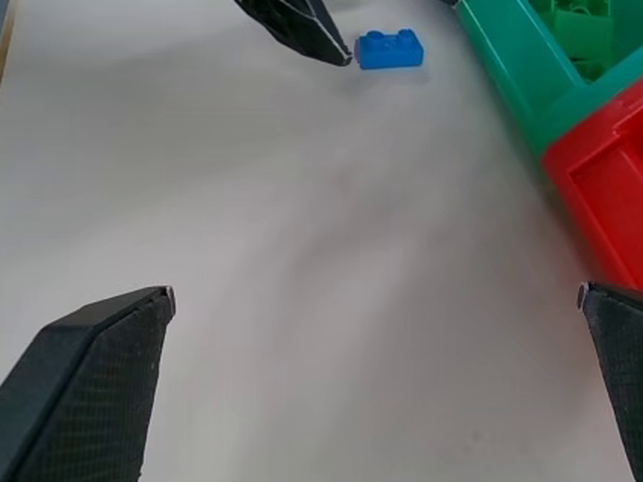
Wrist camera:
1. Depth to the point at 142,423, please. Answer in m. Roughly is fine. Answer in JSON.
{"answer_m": 0.09}
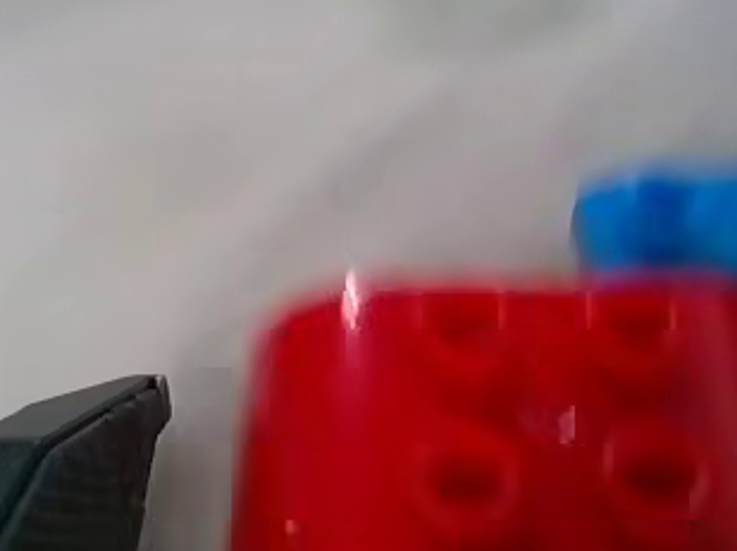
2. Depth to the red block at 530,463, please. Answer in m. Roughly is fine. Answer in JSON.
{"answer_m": 0.08}
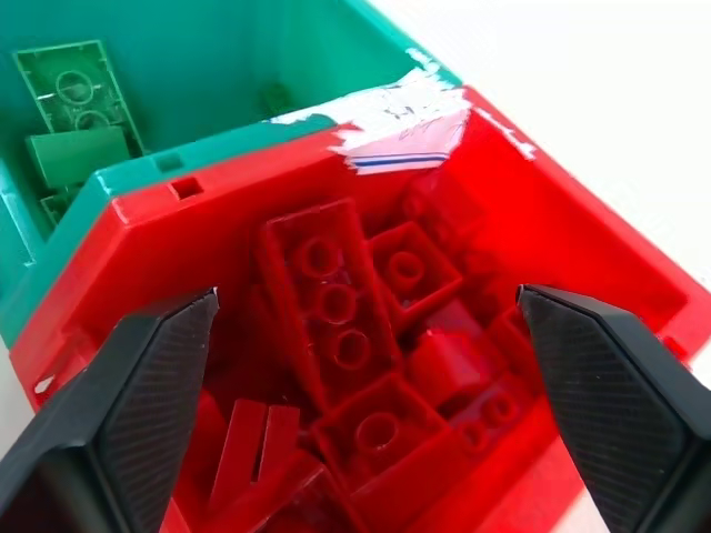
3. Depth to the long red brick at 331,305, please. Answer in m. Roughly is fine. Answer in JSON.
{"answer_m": 0.14}
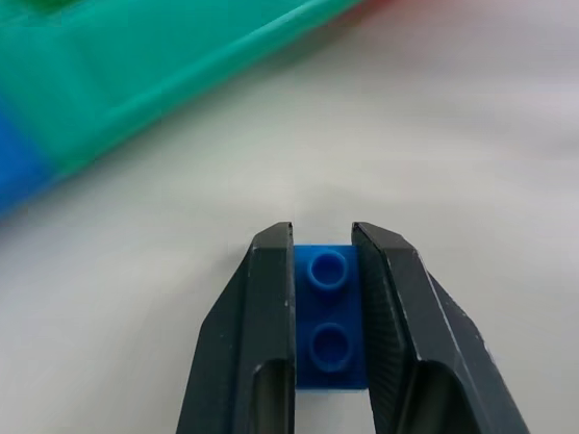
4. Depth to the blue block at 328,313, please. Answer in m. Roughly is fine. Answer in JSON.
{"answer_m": 0.08}
